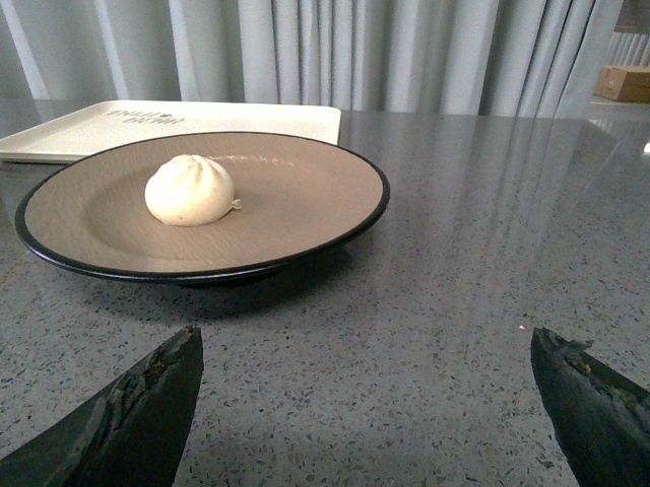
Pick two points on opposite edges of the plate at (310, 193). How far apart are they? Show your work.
Physical size ~ 20.3 cm
Edges: (16, 223), (388, 192)
Size in pixels = sqrt((388 - 16)**2 + (223 - 192)**2) = 373 px
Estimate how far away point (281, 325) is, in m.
0.215
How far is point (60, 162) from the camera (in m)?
0.429
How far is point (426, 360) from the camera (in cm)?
19.5
